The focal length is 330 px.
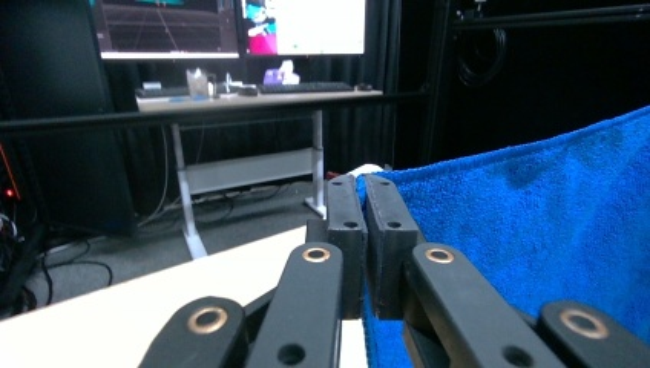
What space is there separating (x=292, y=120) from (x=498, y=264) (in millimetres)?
2119

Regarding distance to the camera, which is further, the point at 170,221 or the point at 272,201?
the point at 272,201

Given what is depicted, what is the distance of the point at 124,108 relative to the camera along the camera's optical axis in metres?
1.708

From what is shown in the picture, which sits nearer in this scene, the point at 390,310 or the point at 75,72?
the point at 390,310

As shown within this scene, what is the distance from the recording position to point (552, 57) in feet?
3.803

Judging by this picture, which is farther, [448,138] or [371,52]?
[371,52]

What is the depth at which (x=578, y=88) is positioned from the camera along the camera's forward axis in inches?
43.45

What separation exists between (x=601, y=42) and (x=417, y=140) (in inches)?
28.96

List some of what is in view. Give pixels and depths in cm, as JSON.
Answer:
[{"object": "blue towel", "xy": [529, 230], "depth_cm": 18.7}]

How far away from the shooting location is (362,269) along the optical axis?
0.274ft

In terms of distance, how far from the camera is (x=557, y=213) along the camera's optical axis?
0.637 feet

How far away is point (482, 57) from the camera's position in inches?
54.55

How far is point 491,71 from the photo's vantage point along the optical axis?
1.364m

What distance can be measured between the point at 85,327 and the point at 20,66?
1500 mm

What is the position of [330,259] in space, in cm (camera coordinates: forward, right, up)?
(7.0, 0.1, -1.6)

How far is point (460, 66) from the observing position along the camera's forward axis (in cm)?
146.5

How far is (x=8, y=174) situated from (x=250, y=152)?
1.153 metres

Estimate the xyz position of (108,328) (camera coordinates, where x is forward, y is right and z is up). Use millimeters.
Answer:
(375, -247, -164)
